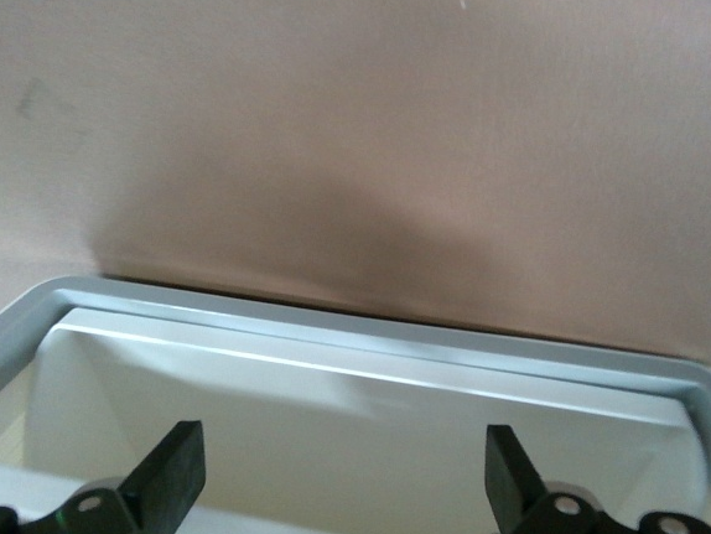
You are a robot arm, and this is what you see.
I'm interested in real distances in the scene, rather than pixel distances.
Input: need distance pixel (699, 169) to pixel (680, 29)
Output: As the crow flies, pixel (699, 169) to pixel (680, 29) is 4.1 cm.
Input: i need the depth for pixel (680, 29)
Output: The z-distance from the camera to pixel (680, 29) is 11.8 cm.
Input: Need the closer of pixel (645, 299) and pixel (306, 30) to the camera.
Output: Of pixel (645, 299) and pixel (306, 30), the one in front from the camera's view is pixel (306, 30).
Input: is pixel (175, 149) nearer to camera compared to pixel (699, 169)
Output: nope
